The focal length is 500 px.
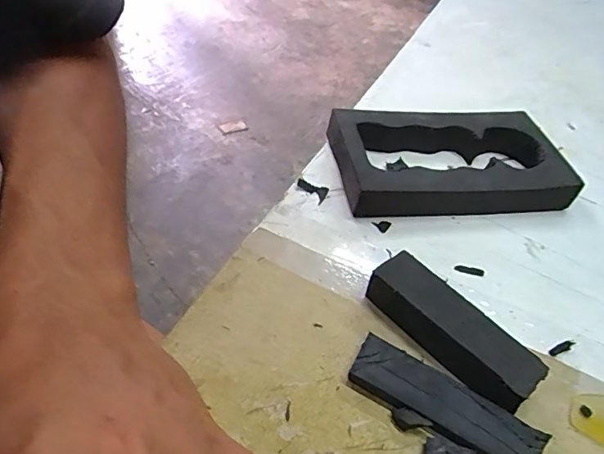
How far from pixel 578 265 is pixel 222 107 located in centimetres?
144.1

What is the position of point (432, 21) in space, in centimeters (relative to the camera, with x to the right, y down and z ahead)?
(13.7, -21.5, 52.2)

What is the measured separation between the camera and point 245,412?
20.4cm

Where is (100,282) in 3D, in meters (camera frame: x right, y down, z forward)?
(-0.080, 0.022, 0.198)

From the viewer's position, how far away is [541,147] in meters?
0.326

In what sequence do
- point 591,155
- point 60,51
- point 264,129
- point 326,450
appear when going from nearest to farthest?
point 326,450 → point 60,51 → point 591,155 → point 264,129

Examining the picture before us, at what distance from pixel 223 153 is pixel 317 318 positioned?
1.210 m

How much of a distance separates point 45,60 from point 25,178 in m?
0.077

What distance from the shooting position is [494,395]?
20.8cm

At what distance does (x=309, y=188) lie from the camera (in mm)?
305

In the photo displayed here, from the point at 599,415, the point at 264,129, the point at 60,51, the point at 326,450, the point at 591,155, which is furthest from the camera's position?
the point at 264,129

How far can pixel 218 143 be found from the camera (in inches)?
55.95

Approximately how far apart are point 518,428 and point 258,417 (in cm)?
10.6

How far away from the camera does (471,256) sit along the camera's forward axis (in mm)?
280

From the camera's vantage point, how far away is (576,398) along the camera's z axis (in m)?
0.224

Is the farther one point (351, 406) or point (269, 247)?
point (269, 247)

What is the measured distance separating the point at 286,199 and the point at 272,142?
1.250m

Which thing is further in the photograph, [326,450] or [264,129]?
[264,129]

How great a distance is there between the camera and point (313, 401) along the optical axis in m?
0.210

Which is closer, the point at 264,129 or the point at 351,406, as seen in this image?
the point at 351,406

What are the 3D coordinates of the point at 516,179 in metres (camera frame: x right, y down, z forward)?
(0.127, -0.028, 0.295)

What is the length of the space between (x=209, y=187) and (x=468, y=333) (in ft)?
3.729

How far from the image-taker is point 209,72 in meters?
1.730
